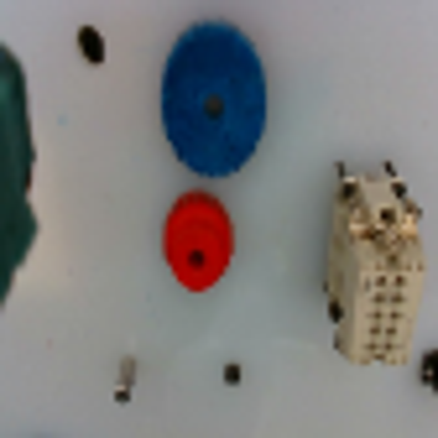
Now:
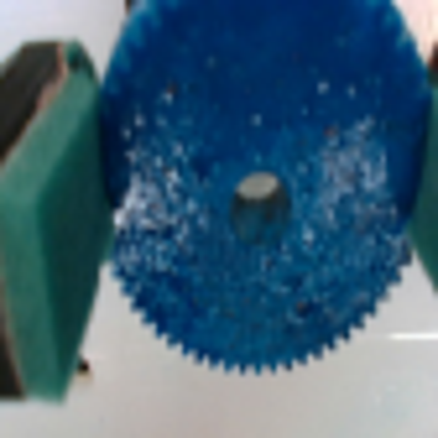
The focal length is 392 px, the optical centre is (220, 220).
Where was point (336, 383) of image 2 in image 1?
out of view
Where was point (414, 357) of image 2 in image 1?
out of view
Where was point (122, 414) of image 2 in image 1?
out of view
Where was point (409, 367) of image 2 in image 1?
out of view
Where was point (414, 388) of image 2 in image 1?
out of view
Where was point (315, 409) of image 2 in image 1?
out of view
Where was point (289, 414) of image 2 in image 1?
out of view
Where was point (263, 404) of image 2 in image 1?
out of view
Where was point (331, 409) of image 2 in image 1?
out of view
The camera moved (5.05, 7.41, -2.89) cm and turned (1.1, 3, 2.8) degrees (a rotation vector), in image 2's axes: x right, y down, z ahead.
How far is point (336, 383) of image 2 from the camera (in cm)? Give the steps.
Same point in image 1: out of view, so can't triangulate
Depth ≈ 41.8 cm
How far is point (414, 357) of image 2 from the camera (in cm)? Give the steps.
Same point in image 1: out of view, so can't triangulate
Depth ≈ 41.4 cm
